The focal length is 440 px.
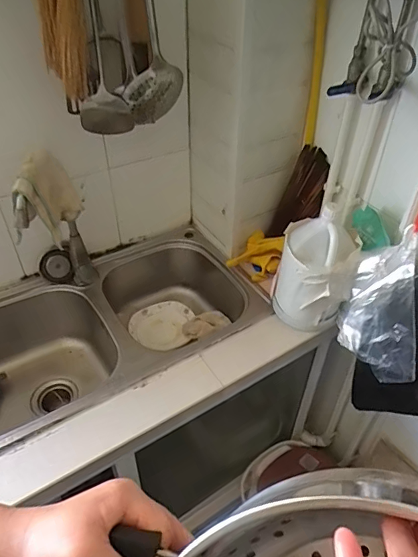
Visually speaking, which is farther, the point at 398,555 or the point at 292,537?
the point at 292,537

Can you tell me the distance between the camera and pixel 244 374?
913 mm

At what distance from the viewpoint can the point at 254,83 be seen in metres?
0.933

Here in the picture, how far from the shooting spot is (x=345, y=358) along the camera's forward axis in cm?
118.6

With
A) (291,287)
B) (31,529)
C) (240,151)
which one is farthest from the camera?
(240,151)

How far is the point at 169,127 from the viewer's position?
3.443ft

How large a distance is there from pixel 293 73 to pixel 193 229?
536 millimetres

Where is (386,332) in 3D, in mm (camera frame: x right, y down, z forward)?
(347, 106, 838)

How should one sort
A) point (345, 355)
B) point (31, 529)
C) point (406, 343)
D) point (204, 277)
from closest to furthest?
1. point (31, 529)
2. point (406, 343)
3. point (345, 355)
4. point (204, 277)

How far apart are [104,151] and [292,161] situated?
47.5cm

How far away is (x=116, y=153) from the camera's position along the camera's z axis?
106.4 cm

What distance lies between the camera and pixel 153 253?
1.278m

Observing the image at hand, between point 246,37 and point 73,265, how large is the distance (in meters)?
0.643

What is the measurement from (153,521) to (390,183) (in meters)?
0.833

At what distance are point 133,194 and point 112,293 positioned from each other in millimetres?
293

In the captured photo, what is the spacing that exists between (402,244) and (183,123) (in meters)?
0.586

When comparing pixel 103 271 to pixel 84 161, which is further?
pixel 103 271

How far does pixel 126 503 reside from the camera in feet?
1.060

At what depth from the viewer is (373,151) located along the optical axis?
902mm

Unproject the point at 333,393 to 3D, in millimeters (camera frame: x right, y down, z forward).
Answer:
(358, 327, 1233)

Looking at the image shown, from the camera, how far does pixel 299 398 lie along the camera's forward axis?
1.289 metres

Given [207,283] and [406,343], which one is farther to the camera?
[207,283]

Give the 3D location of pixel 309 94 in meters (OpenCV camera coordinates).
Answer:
(0.231, -0.418, 0.988)
